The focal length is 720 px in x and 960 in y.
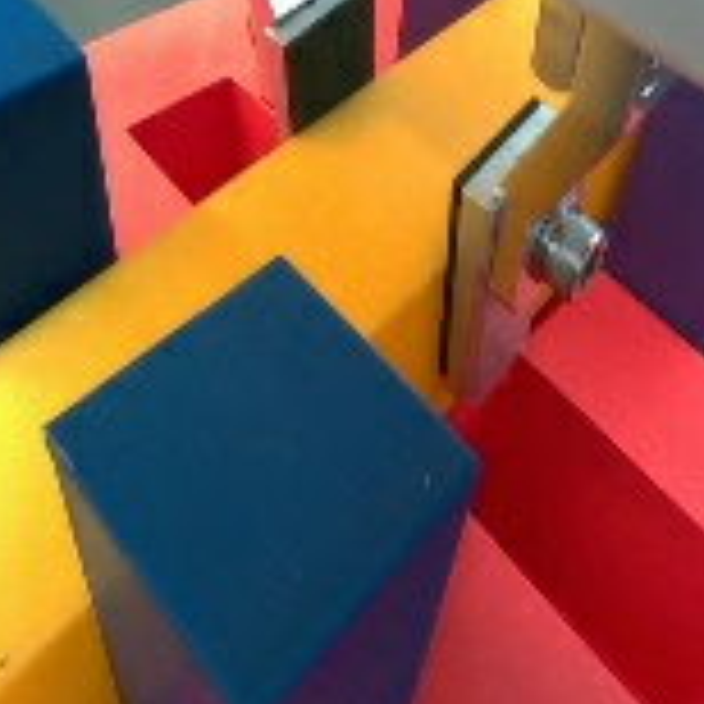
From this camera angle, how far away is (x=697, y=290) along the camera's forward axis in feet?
0.521

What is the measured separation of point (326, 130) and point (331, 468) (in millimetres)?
81

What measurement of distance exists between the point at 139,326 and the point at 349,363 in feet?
0.153

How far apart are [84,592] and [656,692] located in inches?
5.29

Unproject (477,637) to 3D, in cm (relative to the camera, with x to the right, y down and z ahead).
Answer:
(2.1, 3.7, 11.9)

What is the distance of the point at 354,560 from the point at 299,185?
76 mm

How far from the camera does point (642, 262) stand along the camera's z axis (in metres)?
0.167

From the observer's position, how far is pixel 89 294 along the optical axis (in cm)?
11.0

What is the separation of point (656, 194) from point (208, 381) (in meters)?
0.124

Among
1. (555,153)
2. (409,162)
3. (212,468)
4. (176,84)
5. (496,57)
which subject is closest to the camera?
(212,468)

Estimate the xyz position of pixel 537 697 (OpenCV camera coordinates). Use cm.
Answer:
(3.1, 4.3, 11.4)

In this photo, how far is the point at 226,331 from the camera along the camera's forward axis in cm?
7.3

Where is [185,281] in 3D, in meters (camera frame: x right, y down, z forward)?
(-0.026, -0.008, 0.113)

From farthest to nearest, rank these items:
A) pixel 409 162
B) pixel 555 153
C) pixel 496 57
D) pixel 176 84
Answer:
pixel 176 84 → pixel 496 57 → pixel 409 162 → pixel 555 153

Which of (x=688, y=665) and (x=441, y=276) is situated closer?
(x=441, y=276)

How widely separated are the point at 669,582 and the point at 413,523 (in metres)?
0.107

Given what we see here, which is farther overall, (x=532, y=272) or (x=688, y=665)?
(x=688, y=665)

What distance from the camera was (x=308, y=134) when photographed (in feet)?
0.445

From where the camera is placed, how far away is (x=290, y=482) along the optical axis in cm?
6.4

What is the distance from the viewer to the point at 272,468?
0.213ft

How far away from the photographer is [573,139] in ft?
0.340

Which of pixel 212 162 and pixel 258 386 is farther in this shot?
pixel 212 162

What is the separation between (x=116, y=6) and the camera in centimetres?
32.2
